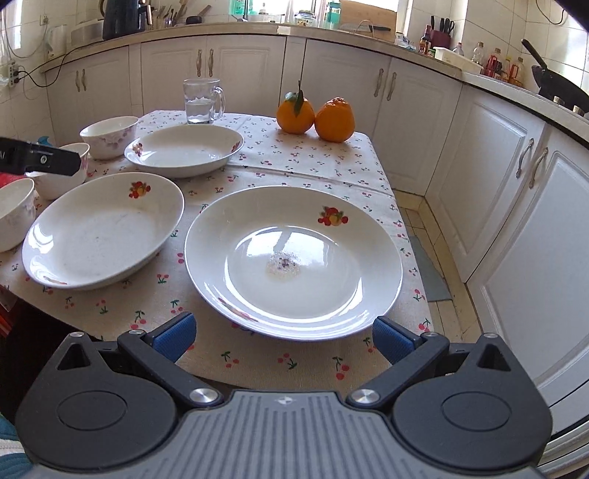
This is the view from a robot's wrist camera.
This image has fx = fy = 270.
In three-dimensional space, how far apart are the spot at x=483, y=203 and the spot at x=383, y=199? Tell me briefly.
About 29.1 in, straight-line.
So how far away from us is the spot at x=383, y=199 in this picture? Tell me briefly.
The depth is 14.2 in.
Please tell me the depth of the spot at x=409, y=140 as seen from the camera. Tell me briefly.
The camera is 45.4 in from the spot at x=409, y=140.
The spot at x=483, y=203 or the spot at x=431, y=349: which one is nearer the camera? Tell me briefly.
The spot at x=431, y=349 is nearer.
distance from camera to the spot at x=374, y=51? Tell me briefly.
Estimated at 35.3 in.
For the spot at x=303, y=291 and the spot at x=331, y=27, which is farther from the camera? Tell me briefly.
Farther: the spot at x=331, y=27
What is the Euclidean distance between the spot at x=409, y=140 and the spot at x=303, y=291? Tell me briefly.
Around 49.0 in.
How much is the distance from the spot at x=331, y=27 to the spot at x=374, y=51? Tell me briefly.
Roughly 12.1 in in a straight line.
